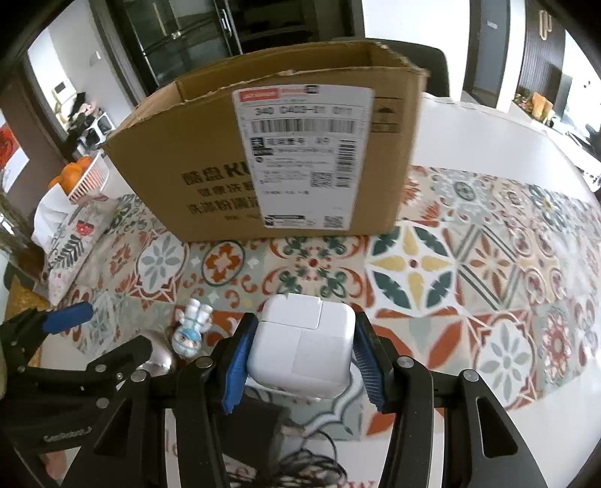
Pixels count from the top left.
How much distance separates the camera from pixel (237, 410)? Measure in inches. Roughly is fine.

5

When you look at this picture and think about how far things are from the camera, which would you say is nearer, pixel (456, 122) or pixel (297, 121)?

pixel (297, 121)

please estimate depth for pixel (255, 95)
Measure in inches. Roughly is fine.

4

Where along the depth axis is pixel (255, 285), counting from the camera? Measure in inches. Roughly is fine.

8

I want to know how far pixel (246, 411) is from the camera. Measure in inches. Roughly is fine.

5

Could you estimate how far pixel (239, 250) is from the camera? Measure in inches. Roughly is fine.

9

